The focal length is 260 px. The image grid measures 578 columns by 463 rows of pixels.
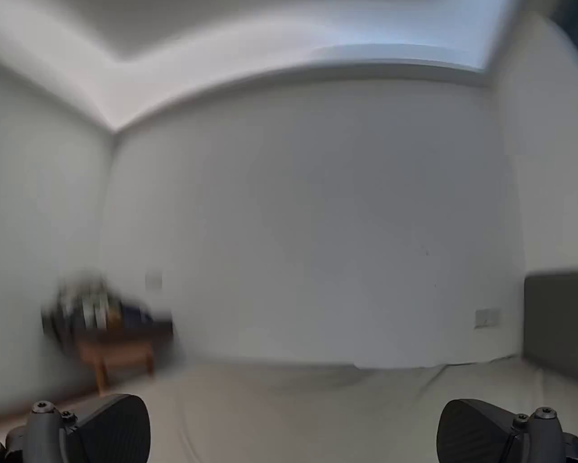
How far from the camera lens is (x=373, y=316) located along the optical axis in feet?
4.220

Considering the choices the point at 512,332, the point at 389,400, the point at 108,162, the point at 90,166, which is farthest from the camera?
the point at 108,162

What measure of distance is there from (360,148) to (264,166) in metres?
0.610

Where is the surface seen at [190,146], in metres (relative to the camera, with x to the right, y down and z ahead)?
(-0.767, -0.683, 1.874)

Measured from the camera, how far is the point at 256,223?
158.6 centimetres

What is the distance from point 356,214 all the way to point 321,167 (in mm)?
356

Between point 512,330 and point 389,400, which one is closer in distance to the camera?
point 389,400

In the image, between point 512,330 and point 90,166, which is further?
point 90,166

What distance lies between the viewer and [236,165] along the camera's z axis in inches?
67.06

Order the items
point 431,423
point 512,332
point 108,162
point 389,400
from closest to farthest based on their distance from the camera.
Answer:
point 431,423, point 389,400, point 512,332, point 108,162

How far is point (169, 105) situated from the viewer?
6.310 feet

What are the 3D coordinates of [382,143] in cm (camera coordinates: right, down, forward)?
(54.8, -54.1, 143.0)

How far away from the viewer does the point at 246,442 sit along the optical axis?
1.966ft

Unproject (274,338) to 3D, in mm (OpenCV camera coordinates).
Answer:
(-88, 635, 1429)

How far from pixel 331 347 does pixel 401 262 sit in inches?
24.28

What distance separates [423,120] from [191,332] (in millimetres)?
2072

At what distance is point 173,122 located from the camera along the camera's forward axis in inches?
78.56

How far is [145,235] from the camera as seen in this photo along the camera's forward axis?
6.178 feet

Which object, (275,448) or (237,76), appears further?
(237,76)

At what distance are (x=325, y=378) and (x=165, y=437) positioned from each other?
76.9 centimetres

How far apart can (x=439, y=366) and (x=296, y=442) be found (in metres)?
0.763

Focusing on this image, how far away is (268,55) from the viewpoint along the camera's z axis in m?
1.660

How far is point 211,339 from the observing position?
5.107 ft
